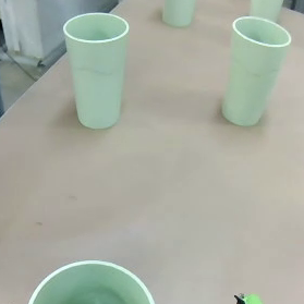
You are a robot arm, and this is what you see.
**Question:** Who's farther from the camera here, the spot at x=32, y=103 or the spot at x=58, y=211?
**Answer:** The spot at x=32, y=103.

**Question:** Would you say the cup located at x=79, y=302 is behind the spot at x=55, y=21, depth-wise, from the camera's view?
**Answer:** Nope.

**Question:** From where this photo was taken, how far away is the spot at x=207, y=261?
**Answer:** 0.461 m.

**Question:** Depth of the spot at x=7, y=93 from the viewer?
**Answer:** 2.146 m.

